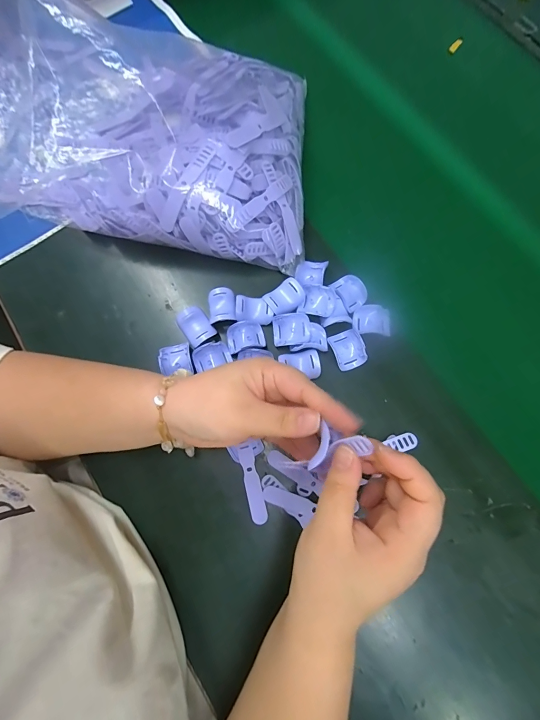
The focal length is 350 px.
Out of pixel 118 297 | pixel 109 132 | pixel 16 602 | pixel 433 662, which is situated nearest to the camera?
pixel 16 602

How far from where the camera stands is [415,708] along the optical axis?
28.3 centimetres

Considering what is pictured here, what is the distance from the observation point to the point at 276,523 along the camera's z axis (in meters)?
0.318

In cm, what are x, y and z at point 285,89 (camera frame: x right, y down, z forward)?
(1.9, -32.5, 41.8)

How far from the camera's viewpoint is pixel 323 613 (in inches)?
8.23

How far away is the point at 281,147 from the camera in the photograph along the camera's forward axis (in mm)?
367

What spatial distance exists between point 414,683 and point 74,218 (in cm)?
56.5

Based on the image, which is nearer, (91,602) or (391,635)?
(91,602)

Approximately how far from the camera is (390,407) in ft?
1.111

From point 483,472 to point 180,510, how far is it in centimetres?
28.2

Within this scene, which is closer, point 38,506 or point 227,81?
point 38,506

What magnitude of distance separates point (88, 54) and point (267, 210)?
1.197 ft

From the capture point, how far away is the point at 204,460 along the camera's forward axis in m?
0.344

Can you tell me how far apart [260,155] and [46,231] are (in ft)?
0.854

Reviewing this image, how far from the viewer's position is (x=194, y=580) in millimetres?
307

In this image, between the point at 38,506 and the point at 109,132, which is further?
the point at 109,132

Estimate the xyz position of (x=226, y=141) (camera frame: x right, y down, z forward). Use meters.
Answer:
(-0.041, -0.205, 0.327)

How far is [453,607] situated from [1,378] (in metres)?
0.432

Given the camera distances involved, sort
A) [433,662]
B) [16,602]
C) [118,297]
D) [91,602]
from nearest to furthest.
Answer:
1. [16,602]
2. [91,602]
3. [433,662]
4. [118,297]

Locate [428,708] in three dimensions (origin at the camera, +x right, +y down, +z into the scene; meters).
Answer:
(0.129, 0.283, 0.281)

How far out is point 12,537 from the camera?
203mm

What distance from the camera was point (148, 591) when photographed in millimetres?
261

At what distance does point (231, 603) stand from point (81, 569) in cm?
14.4
